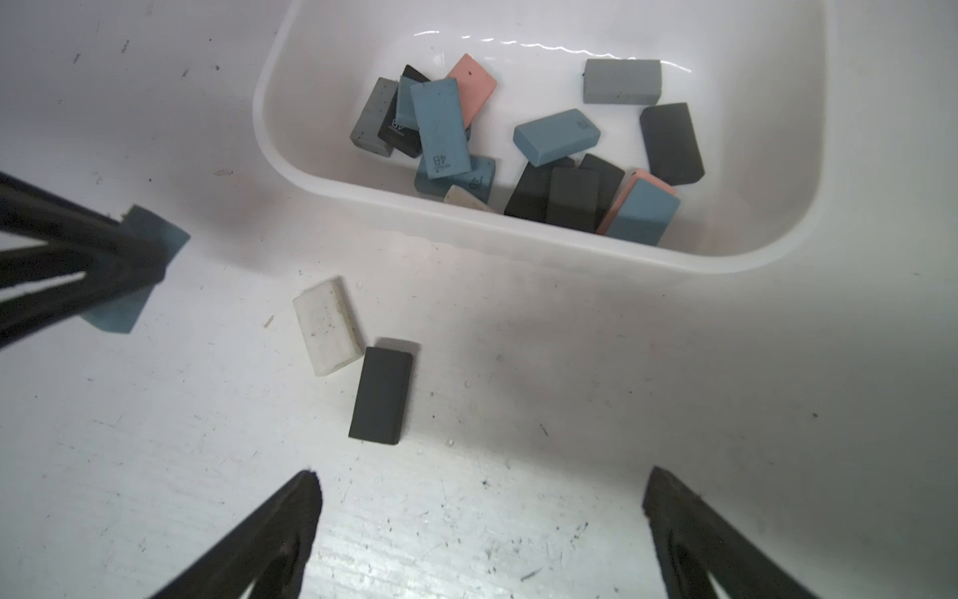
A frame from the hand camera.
<question>which way in the cam pic up or down so the jaws face the blue eraser at <564, 134></question>
<answer>Up in the wrist-cam view.</answer>
<question>which way in the cam pic up or down so the jaws face the teal eraser at <434, 94></question>
<answer>Up in the wrist-cam view.</answer>
<question>Is the gripper's aim off the black eraser at <377, 413> by no more than 31 mm? Return a boolean.</question>
<answer>False</answer>
<question>is the teal eraser at <434, 94> more right than the gripper fingers
Return a boolean.</question>
<answer>False</answer>
